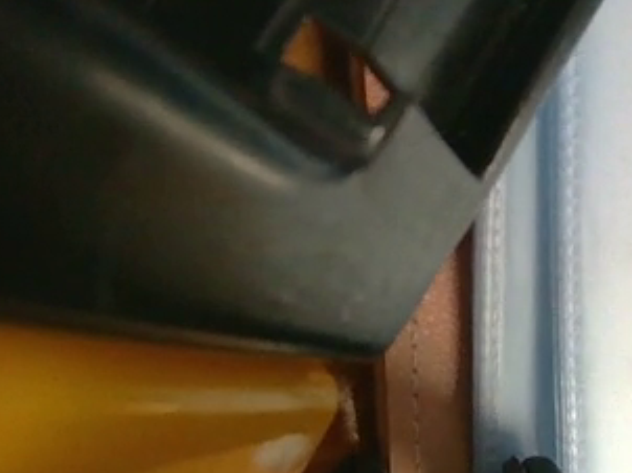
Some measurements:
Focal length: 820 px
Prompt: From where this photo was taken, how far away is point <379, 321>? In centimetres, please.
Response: 8.4 cm

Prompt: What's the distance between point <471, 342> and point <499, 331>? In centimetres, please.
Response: 0.4 cm

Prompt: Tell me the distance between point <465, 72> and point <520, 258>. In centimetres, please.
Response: 2.1 cm

